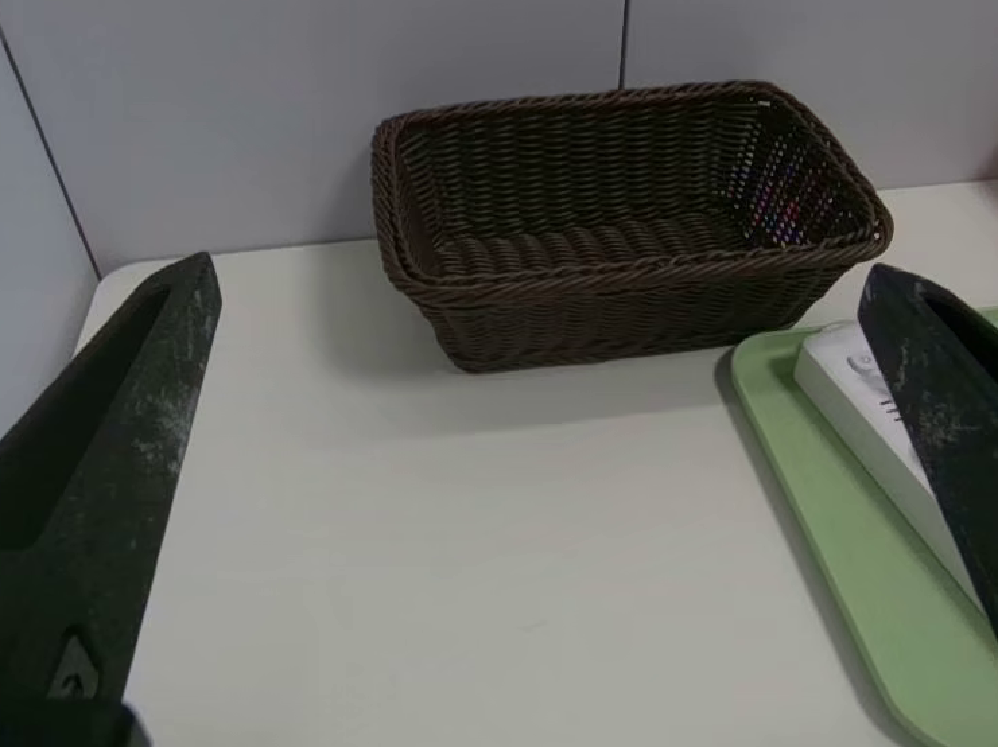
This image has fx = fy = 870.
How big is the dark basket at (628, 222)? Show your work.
Physical size ≈ 29.6 cm
Opposite edges: (380, 247), (879, 199)
Size in the image = √((879 − 380)² + (247 − 199)²) = 501 px
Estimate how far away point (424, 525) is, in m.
0.472
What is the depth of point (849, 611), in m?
0.407
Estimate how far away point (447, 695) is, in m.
0.400
